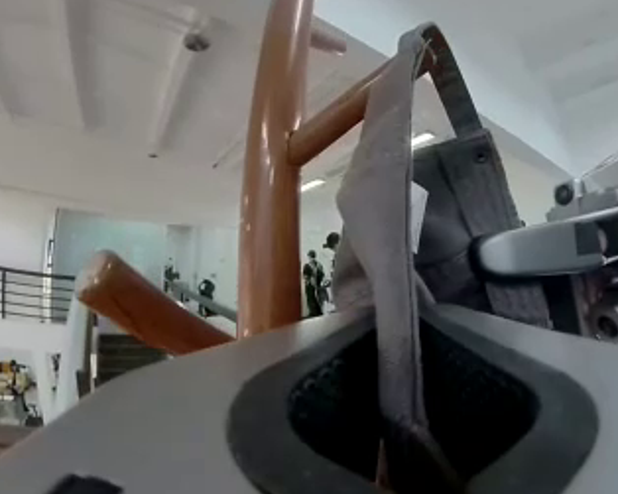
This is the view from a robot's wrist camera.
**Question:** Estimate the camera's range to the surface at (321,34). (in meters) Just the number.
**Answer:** 0.21

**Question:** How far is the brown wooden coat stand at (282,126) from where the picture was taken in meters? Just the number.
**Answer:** 0.15

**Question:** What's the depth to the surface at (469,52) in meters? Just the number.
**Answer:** 1.44

